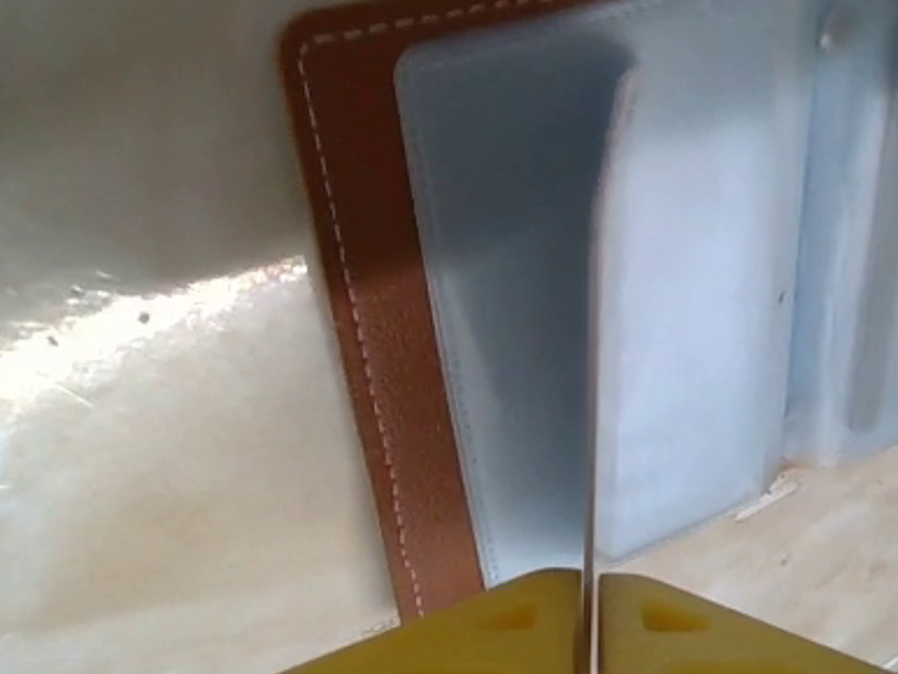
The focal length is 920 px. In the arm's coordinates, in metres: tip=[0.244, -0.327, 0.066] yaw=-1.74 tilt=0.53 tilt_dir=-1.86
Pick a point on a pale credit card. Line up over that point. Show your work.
Pale credit card: at (596, 298)
Spot straight below the gripper: (419, 374)
Gap right in the picture ≈ 0.028 m
Gap up in the picture ≈ 0.006 m
Picture right, in the arm's axes = (cos(yaw), sin(yaw)) = (cos(-1.74), sin(-1.74)) = (-0.168, -0.986)
Picture up, in the arm's axes = (-sin(yaw), cos(yaw)) = (0.986, -0.168)
Move = gap right · picture right + gap up · picture up = 0.028 · (-0.168, -0.986) + 0.006 · (0.986, -0.168) = (0.001, -0.029) m
New position = tip + move = (0.244, -0.327) + (0.001, -0.029) = (0.245, -0.356) m
Length of the move = √(0.001² + (-0.029)²) = 0.029 m
Lined up to begin with (within 0.02 m)? 0.029 ≥ 0.02, so no
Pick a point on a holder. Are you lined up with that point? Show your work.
Holder: at (706, 252)
Spot straight below the gripper: (419, 374)
Gap right in the picture ≈ 0.048 m
Gap up in the picture ≈ 0.009 m
Picture right, in the arm's axes = (cos(yaw), sin(yaw)) = (cos(-1.74), sin(-1.74)) = (-0.168, -0.986)
Picture up, in the arm's axes = (-sin(yaw), cos(yaw)) = (0.986, -0.168)
Move = gap right · picture right + gap up · picture up = 0.048 · (-0.168, -0.986) + 0.009 · (0.986, -0.168) = (0.001, -0.049) m
New position = tip + move = (0.244, -0.327) + (0.001, -0.049) = (0.245, -0.376) m
Length of the move = √(0.001² + (-0.049)²) = 0.049 m
Lined up (within 0.02 m)? 0.049 ≥ 0.02, so no
